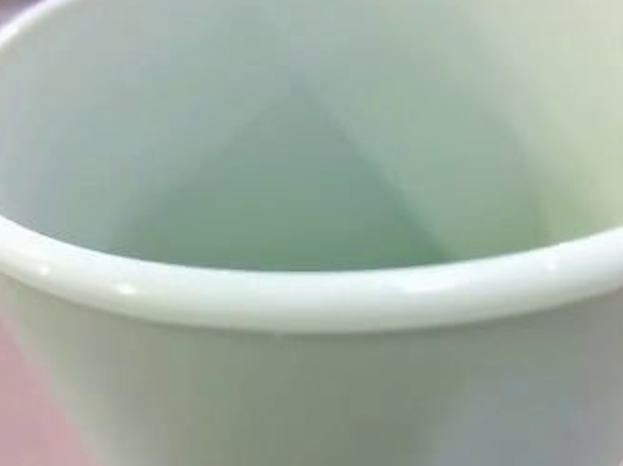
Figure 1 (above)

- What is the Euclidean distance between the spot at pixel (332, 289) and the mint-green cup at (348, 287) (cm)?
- 0.1 cm
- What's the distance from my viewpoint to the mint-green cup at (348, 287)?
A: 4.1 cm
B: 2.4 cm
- A: 4.1 cm
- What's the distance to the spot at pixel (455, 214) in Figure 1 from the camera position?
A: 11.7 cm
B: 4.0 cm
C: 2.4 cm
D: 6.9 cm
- A: 11.7 cm
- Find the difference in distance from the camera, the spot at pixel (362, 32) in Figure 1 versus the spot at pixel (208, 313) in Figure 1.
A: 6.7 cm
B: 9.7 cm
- A: 6.7 cm
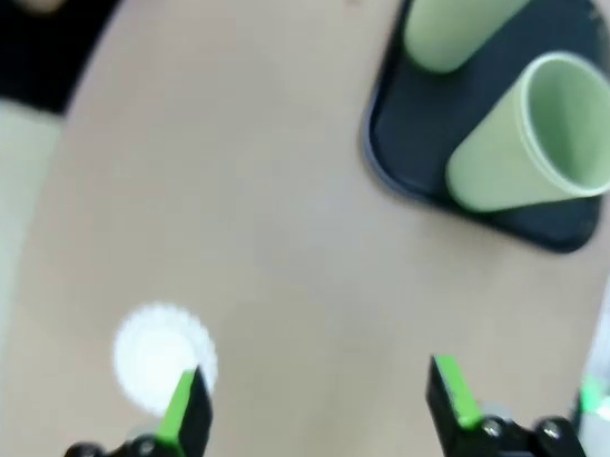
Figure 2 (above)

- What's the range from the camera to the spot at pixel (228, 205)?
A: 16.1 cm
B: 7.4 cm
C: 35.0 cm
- C: 35.0 cm
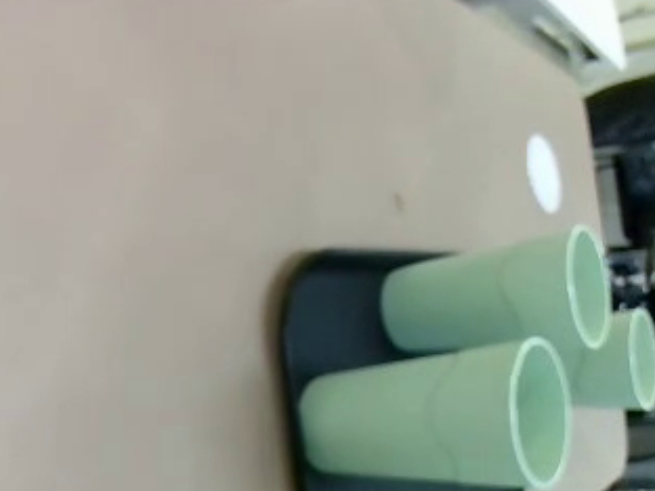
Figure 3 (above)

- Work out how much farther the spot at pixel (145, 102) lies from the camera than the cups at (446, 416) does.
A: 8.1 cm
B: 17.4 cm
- A: 8.1 cm
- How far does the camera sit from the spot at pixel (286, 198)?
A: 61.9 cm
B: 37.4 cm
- A: 61.9 cm
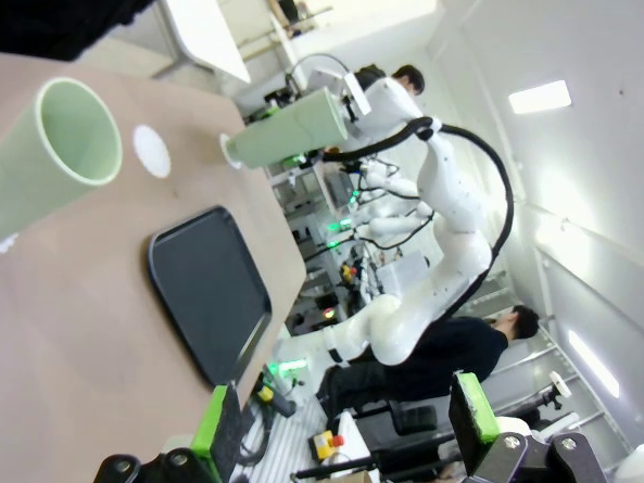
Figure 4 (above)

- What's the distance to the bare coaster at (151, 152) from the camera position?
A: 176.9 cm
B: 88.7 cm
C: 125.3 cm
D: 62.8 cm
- D: 62.8 cm
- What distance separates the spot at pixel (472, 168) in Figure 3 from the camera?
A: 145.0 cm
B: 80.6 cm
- B: 80.6 cm
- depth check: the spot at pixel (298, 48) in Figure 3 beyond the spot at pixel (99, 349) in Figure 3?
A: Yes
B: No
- A: Yes
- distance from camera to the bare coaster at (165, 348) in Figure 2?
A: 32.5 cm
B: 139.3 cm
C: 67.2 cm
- A: 32.5 cm
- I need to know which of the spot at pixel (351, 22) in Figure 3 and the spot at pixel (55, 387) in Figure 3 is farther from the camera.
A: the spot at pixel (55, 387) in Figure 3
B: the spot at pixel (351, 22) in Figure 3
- B: the spot at pixel (351, 22) in Figure 3
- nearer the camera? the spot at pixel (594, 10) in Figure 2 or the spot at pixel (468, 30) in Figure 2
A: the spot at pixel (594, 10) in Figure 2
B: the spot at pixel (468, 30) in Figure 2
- B: the spot at pixel (468, 30) in Figure 2
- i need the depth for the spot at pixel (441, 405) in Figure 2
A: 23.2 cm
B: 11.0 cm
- B: 11.0 cm
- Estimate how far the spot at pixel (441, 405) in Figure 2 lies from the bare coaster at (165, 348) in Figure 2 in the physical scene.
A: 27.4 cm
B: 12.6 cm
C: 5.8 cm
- A: 27.4 cm
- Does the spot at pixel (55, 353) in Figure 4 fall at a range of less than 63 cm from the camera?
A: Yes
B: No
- A: Yes
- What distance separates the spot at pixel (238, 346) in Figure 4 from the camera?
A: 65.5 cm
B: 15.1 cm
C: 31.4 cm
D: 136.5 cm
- A: 65.5 cm
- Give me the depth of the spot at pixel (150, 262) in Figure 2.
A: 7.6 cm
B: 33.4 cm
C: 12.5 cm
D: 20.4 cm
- B: 33.4 cm
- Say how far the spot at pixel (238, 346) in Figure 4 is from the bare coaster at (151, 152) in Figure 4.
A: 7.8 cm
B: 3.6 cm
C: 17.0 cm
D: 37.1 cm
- D: 37.1 cm
